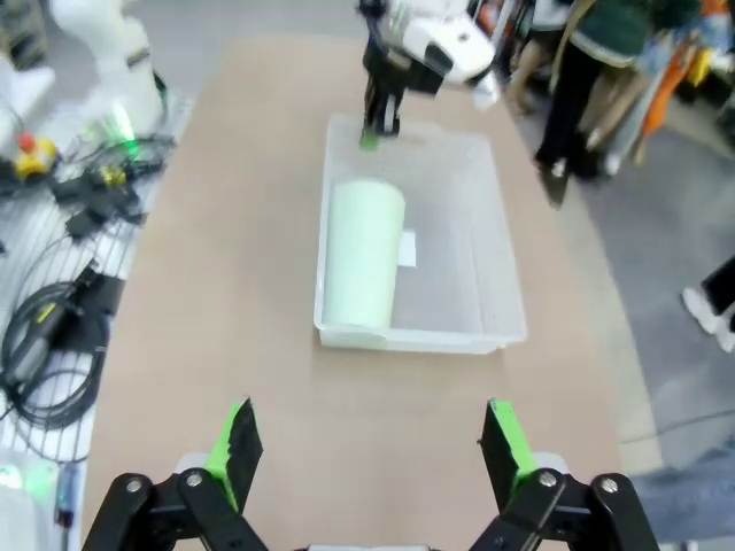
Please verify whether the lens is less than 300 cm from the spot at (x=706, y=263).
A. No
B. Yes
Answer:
B
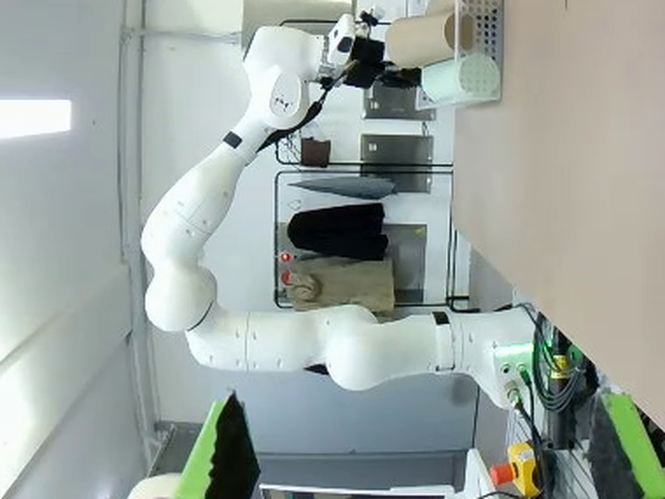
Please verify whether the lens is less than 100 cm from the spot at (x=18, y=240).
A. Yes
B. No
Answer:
B
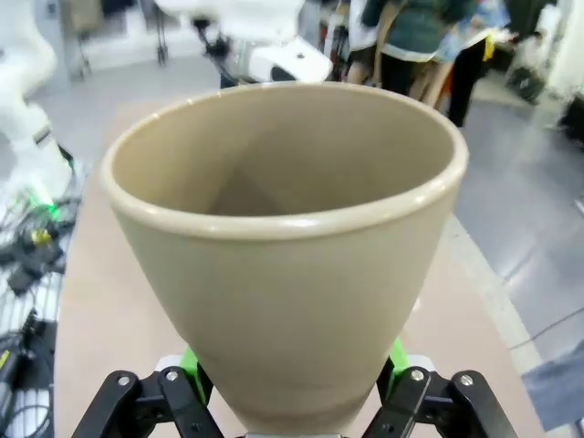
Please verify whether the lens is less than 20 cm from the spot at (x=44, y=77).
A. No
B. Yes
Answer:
A
